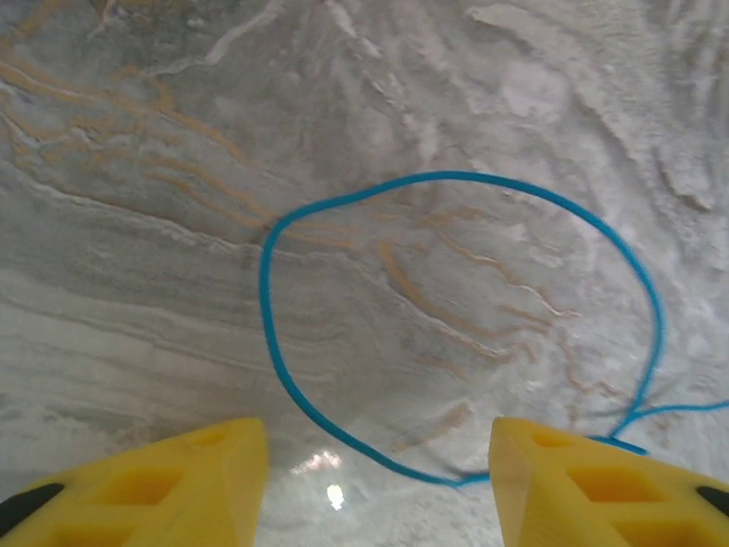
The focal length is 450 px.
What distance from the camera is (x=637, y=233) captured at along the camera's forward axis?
0.468 feet

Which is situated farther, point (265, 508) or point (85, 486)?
point (265, 508)

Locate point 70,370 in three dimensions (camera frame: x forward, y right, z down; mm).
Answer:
(77, -52, 17)

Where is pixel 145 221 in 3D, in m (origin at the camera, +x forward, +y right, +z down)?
(0.080, -0.040, -0.009)

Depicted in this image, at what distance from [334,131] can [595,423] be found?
0.400 feet

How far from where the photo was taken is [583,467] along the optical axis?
0.07 meters

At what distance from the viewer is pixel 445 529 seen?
119mm

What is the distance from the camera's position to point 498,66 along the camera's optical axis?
0.366ft

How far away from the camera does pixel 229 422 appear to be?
85 mm

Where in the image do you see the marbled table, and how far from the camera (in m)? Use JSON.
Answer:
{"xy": [148, 148], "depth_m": 0.079}

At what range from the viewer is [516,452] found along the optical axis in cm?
7.7

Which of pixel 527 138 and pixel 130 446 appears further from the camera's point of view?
pixel 527 138

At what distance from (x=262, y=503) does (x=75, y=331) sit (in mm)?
51

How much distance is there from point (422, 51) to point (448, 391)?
82 millimetres

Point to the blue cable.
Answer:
[265,299]

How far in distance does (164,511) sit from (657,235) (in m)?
0.16

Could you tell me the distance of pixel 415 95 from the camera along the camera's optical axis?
0.334 feet

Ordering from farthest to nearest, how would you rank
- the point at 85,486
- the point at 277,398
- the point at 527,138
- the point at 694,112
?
1. the point at 694,112
2. the point at 527,138
3. the point at 277,398
4. the point at 85,486

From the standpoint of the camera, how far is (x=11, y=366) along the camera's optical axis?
0.240 ft
